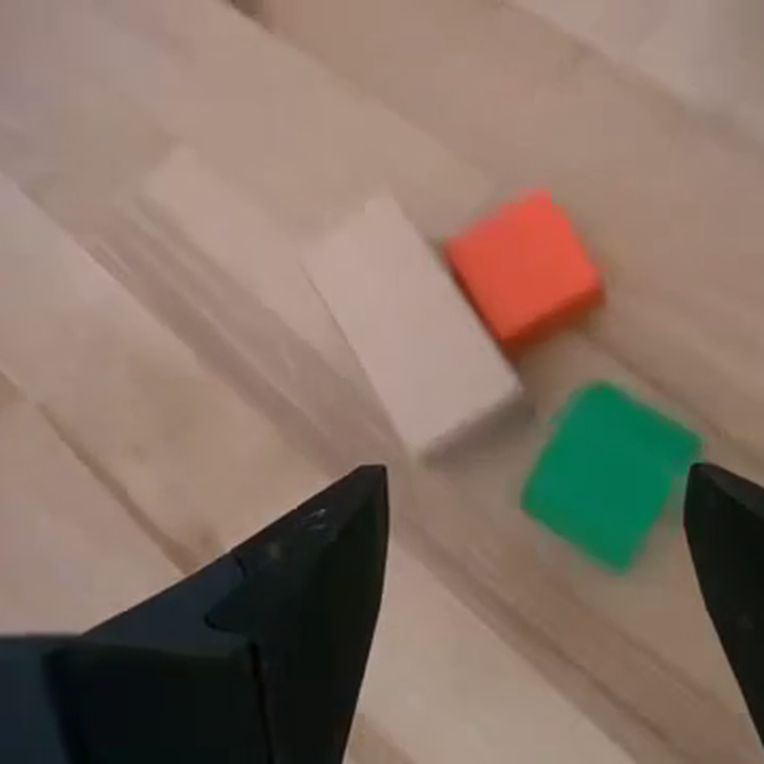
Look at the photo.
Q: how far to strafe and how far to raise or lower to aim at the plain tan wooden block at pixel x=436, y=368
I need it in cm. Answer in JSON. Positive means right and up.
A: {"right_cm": -1.8, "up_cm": 0.9}
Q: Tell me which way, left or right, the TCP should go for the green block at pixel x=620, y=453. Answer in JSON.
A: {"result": "right"}
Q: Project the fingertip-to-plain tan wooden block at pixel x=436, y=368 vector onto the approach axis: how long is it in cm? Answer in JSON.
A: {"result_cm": 4.5}
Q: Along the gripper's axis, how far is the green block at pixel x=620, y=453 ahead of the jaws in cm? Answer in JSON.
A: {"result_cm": 3.5}
